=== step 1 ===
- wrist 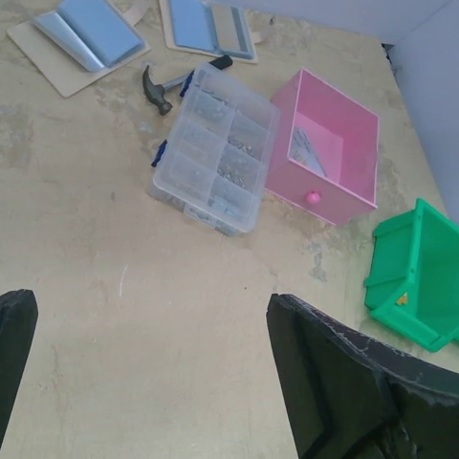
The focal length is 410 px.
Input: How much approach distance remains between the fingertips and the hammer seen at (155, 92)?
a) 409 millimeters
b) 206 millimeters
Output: a
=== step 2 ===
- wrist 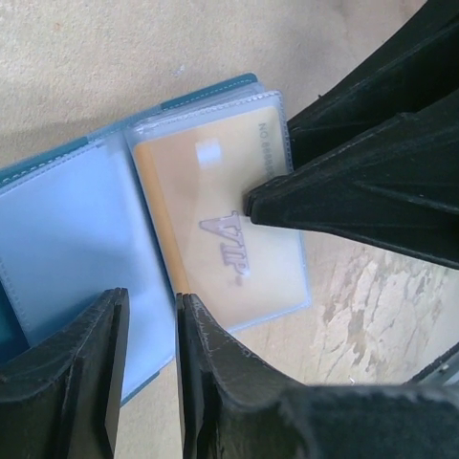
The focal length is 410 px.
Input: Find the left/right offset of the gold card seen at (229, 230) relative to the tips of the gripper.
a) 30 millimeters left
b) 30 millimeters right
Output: b
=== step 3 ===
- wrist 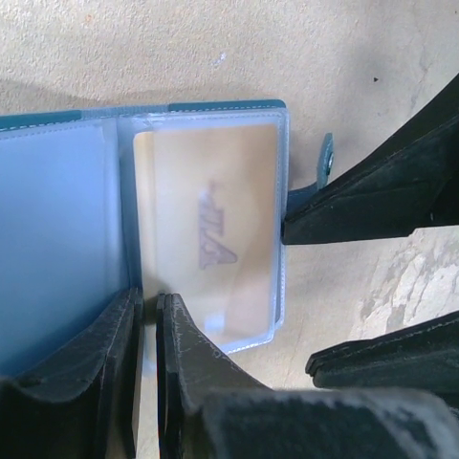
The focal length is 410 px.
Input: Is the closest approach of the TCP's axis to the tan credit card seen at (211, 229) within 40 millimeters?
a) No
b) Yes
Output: b
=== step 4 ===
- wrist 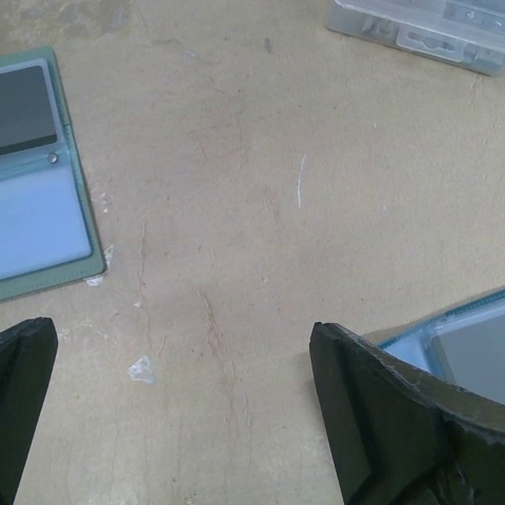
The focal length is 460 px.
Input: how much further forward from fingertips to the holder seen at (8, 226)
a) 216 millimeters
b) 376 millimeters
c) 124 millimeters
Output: c
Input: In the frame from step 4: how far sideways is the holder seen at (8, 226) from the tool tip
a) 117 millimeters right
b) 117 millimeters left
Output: b
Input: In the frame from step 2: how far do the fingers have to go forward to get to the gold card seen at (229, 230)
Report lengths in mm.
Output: 25 millimeters.
